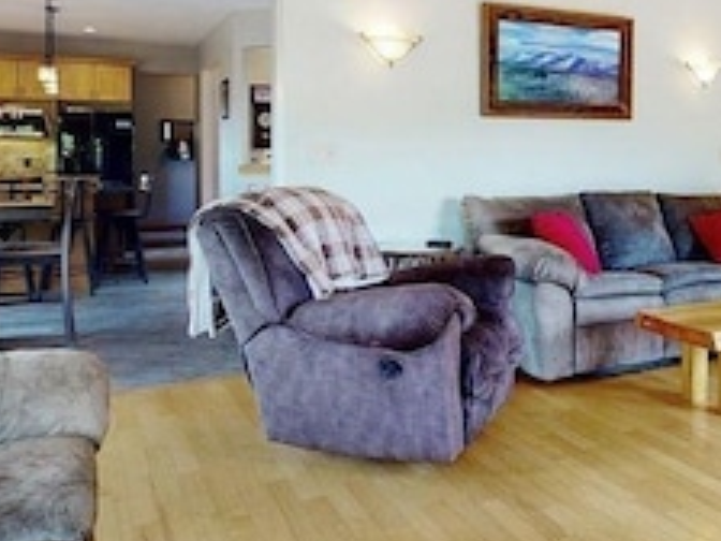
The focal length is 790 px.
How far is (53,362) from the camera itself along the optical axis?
6.78 ft

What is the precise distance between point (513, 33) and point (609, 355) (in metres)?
2.01

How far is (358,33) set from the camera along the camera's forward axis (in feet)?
14.1

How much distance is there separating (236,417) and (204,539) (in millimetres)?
1129

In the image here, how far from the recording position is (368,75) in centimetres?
434

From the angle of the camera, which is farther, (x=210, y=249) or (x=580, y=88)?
(x=580, y=88)

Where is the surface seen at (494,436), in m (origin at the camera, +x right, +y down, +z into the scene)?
(0.57, 0.66, 3.25)

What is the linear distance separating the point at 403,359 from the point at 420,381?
0.32ft

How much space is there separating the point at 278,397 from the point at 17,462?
1422 mm

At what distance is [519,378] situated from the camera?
4033 millimetres

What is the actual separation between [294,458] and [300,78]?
6.47 feet

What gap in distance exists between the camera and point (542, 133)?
4.77 metres

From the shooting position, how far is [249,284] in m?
3.13

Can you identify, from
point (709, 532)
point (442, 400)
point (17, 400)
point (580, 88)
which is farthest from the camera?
point (580, 88)

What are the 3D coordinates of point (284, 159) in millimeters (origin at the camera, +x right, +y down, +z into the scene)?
(-356, -603, 4291)

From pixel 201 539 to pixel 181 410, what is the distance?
1313 mm

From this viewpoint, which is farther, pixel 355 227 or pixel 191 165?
pixel 191 165

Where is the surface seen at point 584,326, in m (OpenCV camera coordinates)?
(1.12, 0.28, 3.81)

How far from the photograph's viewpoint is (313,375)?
3050 mm

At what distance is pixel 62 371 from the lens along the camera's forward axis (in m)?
2.03

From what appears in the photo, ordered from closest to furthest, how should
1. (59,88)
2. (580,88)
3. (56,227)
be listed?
1. (580,88)
2. (56,227)
3. (59,88)

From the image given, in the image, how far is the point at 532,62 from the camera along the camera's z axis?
15.2 feet

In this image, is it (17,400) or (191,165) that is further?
(191,165)
